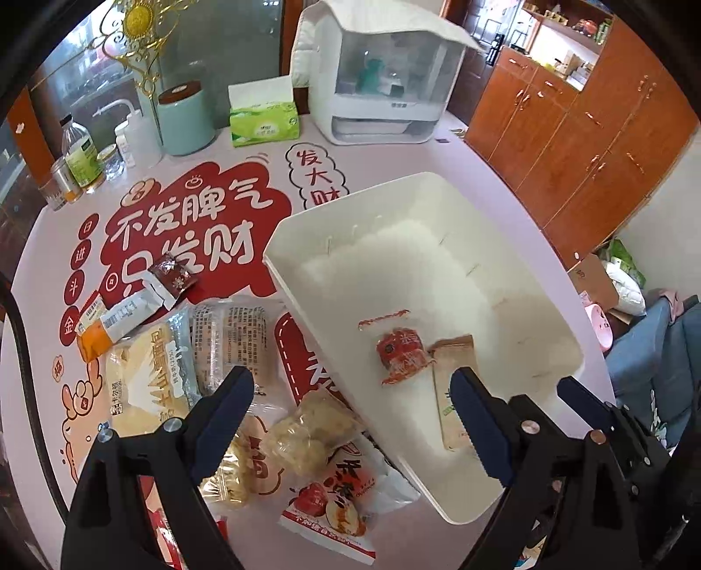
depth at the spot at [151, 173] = 369 millimeters
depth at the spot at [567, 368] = 232 millimeters
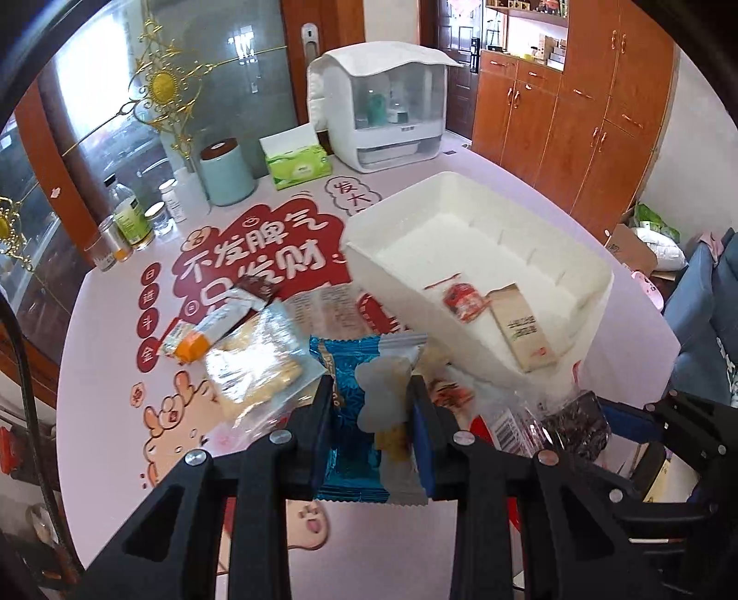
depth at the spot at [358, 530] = 213 millimeters
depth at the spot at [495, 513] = 47 millimeters
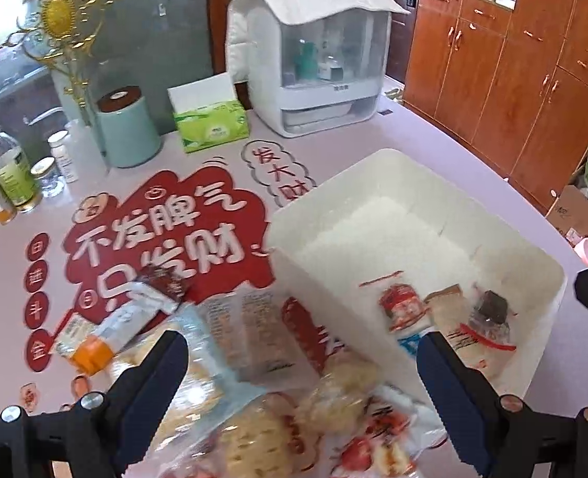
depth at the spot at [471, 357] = 298 millimeters
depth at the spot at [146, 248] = 414 millimeters
